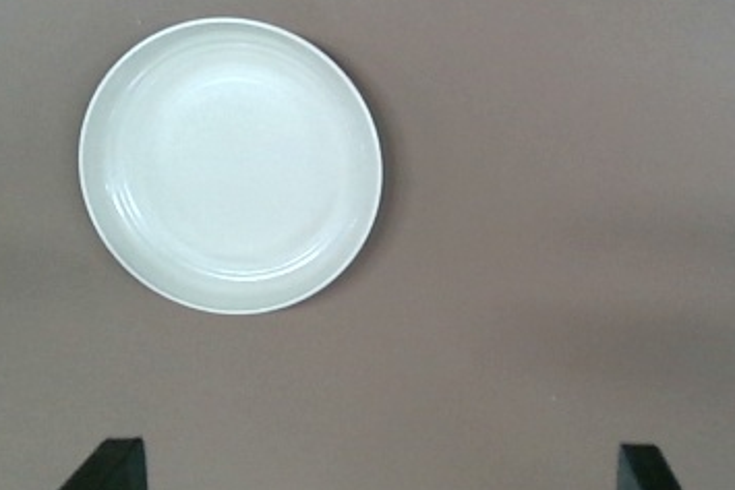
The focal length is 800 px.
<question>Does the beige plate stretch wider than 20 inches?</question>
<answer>no</answer>
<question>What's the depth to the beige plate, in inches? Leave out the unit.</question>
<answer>21.4</answer>
